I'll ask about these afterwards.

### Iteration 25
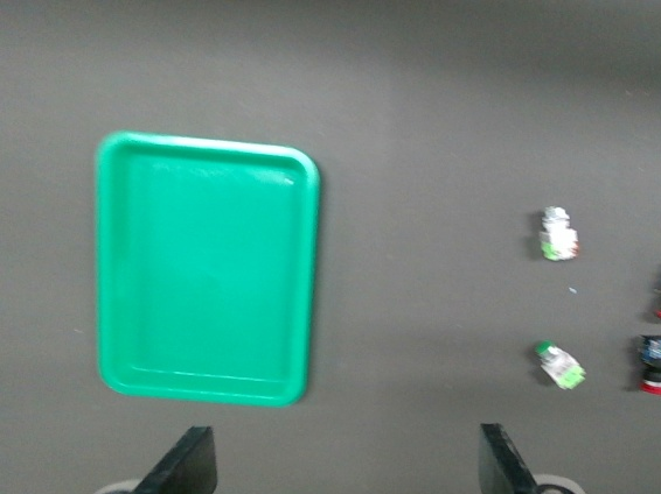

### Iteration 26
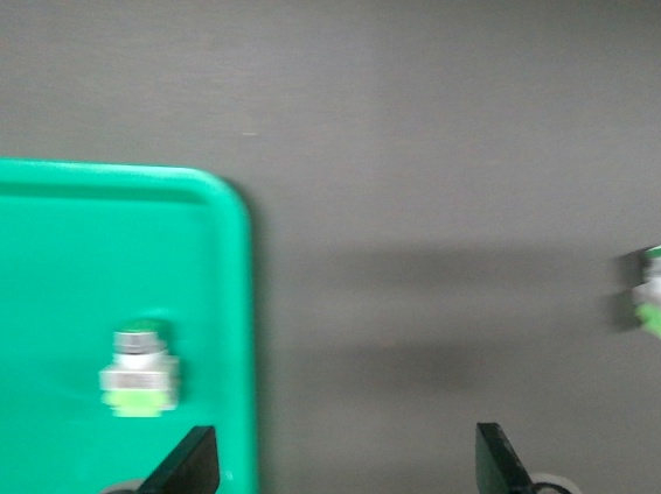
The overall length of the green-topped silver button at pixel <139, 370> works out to 2.6 in.
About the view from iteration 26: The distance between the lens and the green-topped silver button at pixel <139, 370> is 11.9 in.
